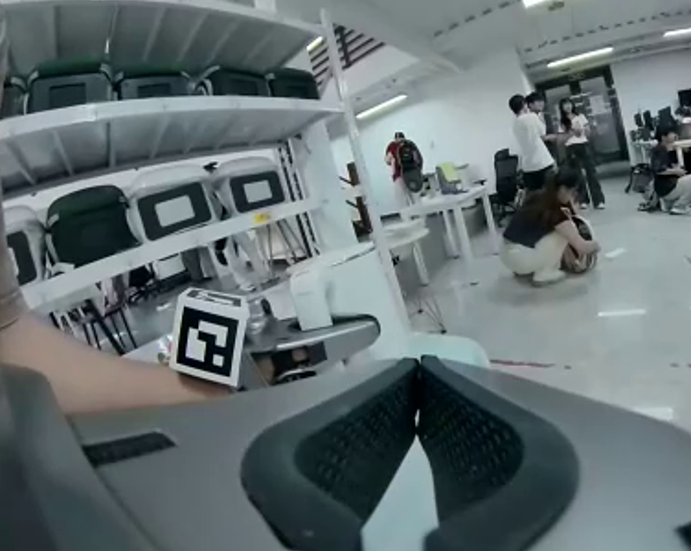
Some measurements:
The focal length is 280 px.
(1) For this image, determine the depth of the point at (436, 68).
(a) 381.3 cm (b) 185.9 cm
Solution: (a)
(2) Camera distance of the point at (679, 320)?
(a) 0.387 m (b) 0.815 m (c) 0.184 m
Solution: (b)
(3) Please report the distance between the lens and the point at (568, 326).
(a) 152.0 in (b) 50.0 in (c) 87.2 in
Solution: (b)
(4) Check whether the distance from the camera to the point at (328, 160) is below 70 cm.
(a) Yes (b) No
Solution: (b)
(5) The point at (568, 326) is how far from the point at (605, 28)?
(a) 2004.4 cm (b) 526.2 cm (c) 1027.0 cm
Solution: (b)
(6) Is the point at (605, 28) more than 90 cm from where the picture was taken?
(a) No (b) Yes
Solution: (b)
